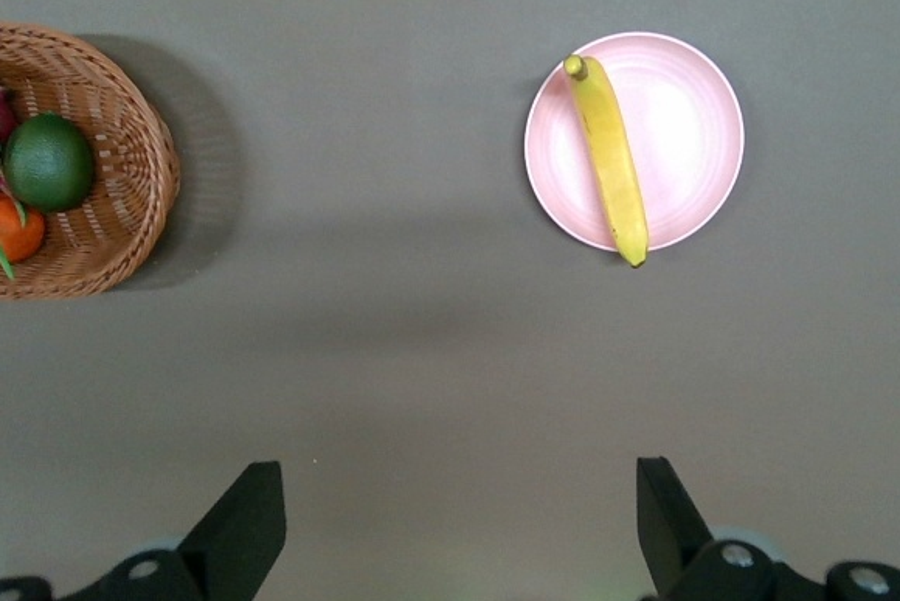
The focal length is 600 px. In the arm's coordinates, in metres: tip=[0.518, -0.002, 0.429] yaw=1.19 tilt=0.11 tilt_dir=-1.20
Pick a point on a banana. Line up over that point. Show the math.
Banana: pixel (595, 98)
Going straight down, the gripper lands at: (519, 227)
Gap right in the image ~ 0.066 m
Gap up in the image ~ 0.117 m
Image right, in the arm's axes = (cos(yaw), sin(yaw)) = (cos(1.19), sin(1.19)) = (0.372, 0.928)
Image up, in the arm's axes = (-sin(yaw), cos(yaw)) = (-0.928, 0.372)
Move = gap right * image right + gap up * image up = 0.066 * (0.372, 0.928) + 0.117 * (-0.928, 0.372) = (-0.084, 0.105) m
Goal = tip + move = (0.518, -0.002) + (-0.084, 0.105) = (0.434, 0.103) m
Distance to move = sqrt((-0.084)**2 + 0.105**2) = 0.134 m
Already lined up (within 0.02 m)? 0.134 >= 0.02, so no
